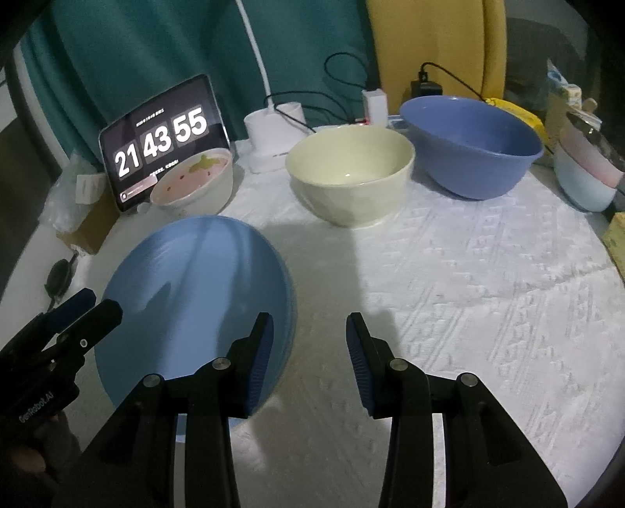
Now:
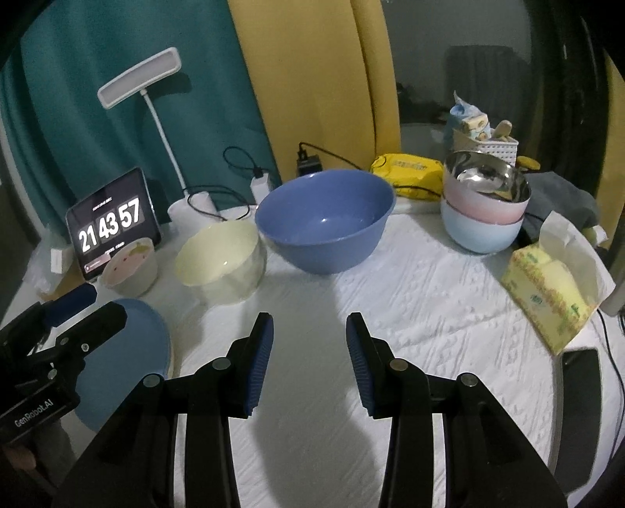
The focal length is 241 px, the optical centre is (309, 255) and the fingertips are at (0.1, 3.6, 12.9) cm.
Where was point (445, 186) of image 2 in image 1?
[565, 139]
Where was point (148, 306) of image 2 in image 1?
[235, 222]
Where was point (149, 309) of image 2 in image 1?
[236, 226]
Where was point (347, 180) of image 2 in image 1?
[481, 111]
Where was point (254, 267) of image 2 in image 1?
[398, 181]
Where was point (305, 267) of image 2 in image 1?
[452, 190]
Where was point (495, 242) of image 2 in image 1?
[597, 202]
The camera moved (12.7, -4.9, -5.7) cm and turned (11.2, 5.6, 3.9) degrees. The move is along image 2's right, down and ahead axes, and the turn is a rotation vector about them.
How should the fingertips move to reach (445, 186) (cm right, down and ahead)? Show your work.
In image 1: (565, 139)
Lens distortion: too large to triangulate
Depth by eye ≈ 24.6 cm
Right of the camera ≈ 16.2 cm
Down from the camera ≈ -8.2 cm
From the fingertips = (right, down, depth) - fingertips = (16.2, -8.2, 24.6) - (0.1, 3.6, 12.9) = (16.1, -11.8, 11.7) cm
Is that point where the fingertips would close? no
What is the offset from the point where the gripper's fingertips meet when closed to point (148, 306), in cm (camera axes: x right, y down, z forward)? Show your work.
In image 1: (235, 222)
Lens distortion: too large to triangulate
Depth by eye ≈ 25.3 cm
Right of the camera ≈ -20.5 cm
Down from the camera ≈ 6.6 cm
From the fingertips = (right, down, depth) - fingertips = (-20.5, 6.6, 25.3) - (0.1, 3.6, 12.9) = (-20.6, 3.0, 12.4) cm
Is that point where the fingertips would close? no
